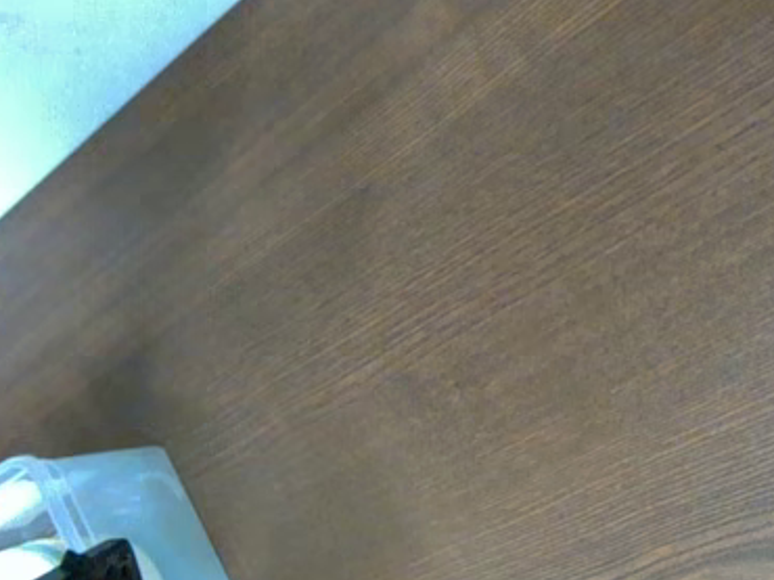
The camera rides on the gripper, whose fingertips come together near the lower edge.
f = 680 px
1. How far laterally do the gripper fingers have to travel to be aligned with the container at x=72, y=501 in mm?
212 mm to the left, more or less.
